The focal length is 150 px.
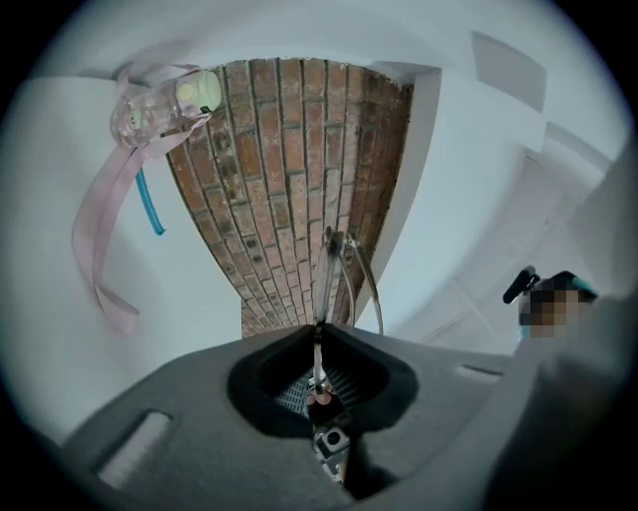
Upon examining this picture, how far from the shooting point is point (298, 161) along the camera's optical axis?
1.248ft

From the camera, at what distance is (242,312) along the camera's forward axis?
2.539ft

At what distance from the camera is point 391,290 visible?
0.896 metres

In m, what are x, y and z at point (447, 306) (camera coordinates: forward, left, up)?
(1.225, -1.296, -0.549)

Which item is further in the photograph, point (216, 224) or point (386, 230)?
point (386, 230)

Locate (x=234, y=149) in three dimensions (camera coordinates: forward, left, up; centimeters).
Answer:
(30.1, 21.2, 25.9)

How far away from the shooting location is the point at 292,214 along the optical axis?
1.598 feet

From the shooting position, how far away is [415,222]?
0.500 metres

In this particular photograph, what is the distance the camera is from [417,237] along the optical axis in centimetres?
57.1

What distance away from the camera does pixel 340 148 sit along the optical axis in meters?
0.393

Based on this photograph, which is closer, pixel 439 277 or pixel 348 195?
pixel 348 195

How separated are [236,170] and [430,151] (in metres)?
0.529

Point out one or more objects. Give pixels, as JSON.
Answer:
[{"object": "glasses", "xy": [339, 264]}, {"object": "pink strap", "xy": [95, 231]}]

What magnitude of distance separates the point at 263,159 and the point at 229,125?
121 millimetres

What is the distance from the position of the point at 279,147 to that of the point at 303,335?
1.393 feet

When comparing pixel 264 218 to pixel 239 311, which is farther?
pixel 239 311

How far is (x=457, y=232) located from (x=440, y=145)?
62.4 centimetres

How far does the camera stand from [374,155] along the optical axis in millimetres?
439
